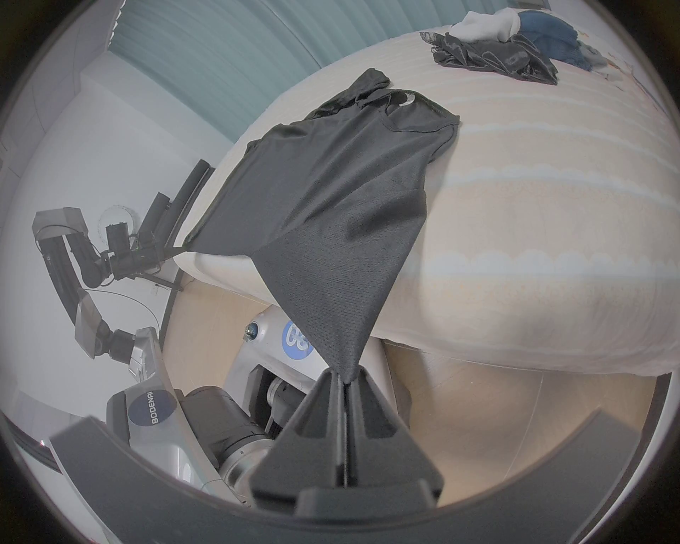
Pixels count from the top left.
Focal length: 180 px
Given the spot at [290, 164] and the spot at [283, 242], return the one farther from the camera.
The spot at [290, 164].

Given the spot at [360, 200] and the spot at [415, 243], return the one farther from the camera.
The spot at [360, 200].

Given the spot at [308, 123] and the spot at [344, 239], return the one farther from the camera.
The spot at [308, 123].

Guess how far the spot at [501, 211] is from the lens. Measure in millimetres.
98 mm.

